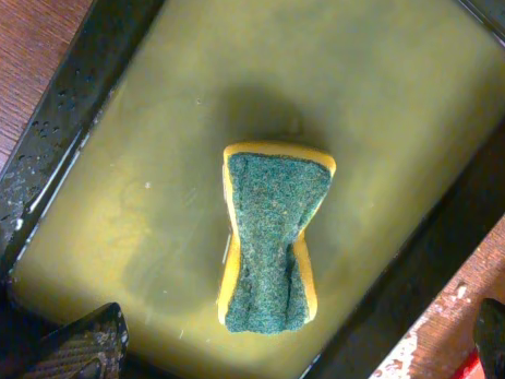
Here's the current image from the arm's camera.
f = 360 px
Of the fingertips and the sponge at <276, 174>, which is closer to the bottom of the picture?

the fingertips

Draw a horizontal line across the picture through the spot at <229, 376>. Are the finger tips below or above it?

above

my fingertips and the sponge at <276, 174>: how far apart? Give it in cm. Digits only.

8.0

